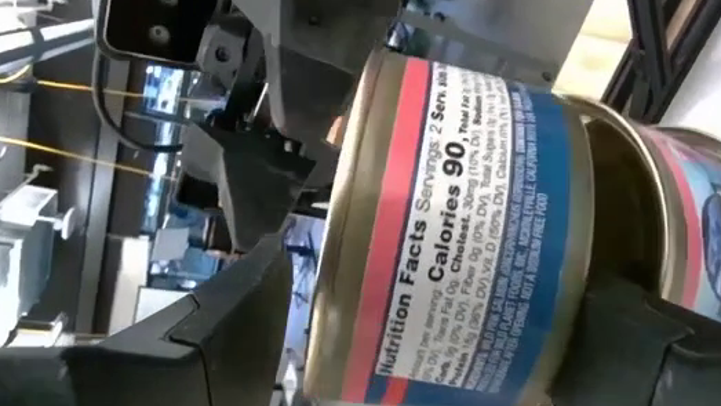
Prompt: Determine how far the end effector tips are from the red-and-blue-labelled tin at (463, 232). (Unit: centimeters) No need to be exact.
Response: 4

